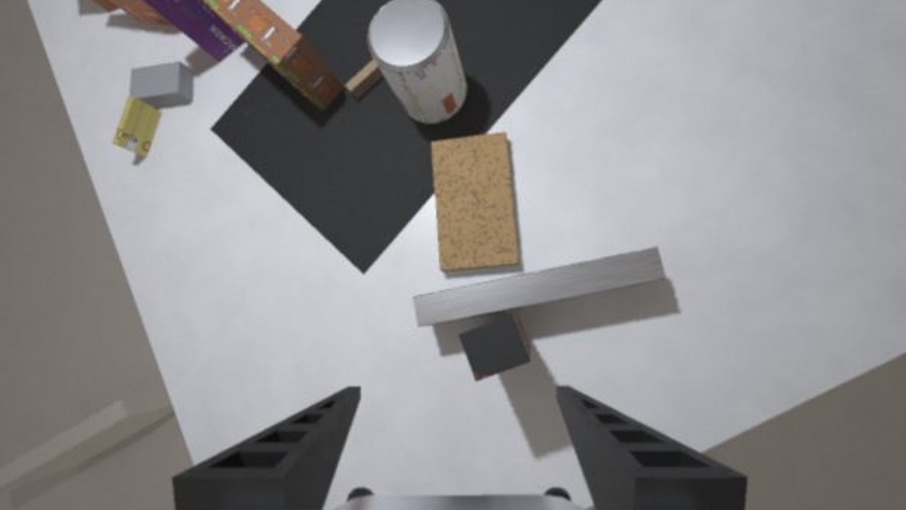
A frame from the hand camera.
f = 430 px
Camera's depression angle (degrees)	77
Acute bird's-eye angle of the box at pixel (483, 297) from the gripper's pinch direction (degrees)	11
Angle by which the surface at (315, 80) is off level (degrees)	90
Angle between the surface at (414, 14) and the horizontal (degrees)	0
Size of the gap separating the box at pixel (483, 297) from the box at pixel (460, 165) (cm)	1.5
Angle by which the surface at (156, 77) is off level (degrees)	0
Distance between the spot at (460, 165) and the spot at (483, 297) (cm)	14.5
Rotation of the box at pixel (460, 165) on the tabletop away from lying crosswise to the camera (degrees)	86
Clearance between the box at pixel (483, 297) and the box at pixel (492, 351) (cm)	0.5
